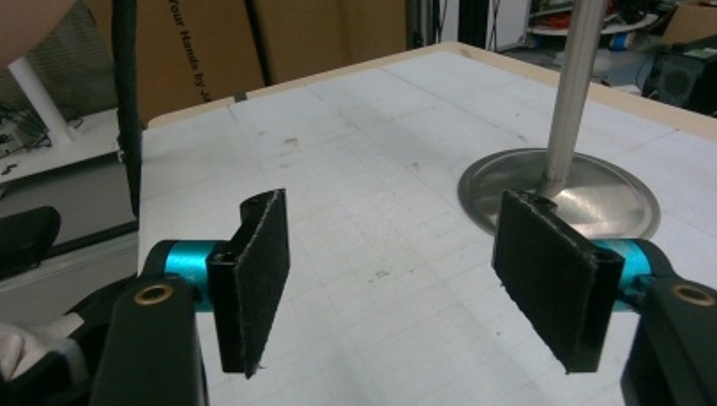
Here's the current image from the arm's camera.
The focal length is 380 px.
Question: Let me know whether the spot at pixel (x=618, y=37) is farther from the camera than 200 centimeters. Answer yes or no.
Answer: Yes

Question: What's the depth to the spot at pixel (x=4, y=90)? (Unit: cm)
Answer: 205.6 centimeters

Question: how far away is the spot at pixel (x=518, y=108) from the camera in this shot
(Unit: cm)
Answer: 45.3 centimeters

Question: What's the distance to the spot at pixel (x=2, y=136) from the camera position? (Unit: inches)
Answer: 75.8 inches

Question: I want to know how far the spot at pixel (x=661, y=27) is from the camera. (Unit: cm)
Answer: 257.0 centimeters

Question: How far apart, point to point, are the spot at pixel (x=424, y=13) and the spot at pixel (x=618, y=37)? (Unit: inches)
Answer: 60.2 inches

